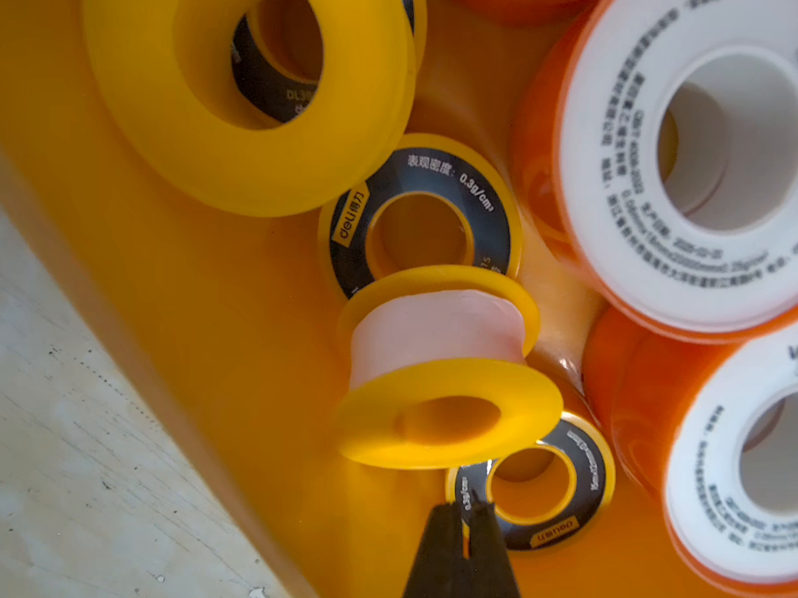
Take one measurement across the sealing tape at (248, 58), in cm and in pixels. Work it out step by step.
Real size ~ 5.6 cm
Edge pixels: (90, 58), (414, 58)
Size in pixels = 414 - 90 = 324 px
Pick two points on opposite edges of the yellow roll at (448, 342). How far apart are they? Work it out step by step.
Real size ~ 4.7 cm
Edge pixels: (448, 266), (448, 467)
Size in pixels = 467 - 266 = 201 px
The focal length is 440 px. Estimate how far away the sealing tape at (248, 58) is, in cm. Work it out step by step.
Depth = focal length * real size / size in pixels = 440 * 5.6 / 324 = 7.6 cm
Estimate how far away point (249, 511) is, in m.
0.08
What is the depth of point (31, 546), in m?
0.16
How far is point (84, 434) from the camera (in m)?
0.15
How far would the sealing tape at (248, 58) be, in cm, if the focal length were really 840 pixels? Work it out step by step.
Depth = focal length * real size / size in pixels = 840 * 5.6 / 324 = 14.5 cm
